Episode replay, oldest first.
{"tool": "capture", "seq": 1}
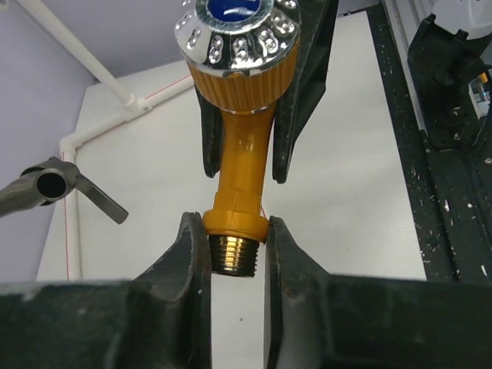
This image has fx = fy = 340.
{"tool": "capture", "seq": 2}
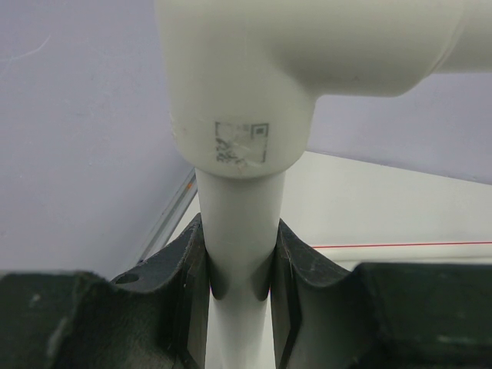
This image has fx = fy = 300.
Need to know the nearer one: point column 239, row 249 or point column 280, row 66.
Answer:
Point column 280, row 66.
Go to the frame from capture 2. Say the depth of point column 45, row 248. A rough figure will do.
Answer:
33 cm.
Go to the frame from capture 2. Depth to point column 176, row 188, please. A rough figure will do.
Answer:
60 cm.
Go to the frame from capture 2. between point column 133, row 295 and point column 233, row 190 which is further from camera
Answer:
Point column 233, row 190.
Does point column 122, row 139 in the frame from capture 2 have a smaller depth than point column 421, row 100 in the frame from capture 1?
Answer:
Yes.
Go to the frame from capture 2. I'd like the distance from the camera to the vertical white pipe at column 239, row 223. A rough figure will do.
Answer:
9 cm.
